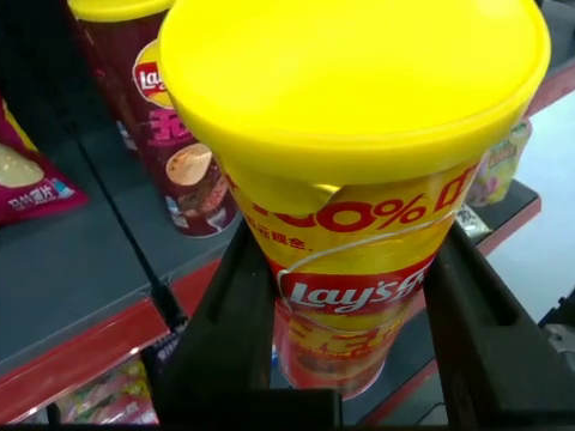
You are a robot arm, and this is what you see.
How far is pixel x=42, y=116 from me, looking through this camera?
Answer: 489 mm
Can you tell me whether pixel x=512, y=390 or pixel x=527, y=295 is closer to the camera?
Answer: Pixel x=512, y=390
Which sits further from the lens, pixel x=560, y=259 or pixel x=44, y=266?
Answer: Pixel x=560, y=259
